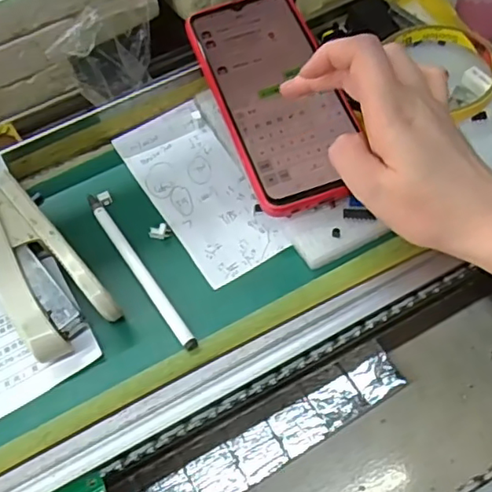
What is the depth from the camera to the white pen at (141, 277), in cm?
34.2
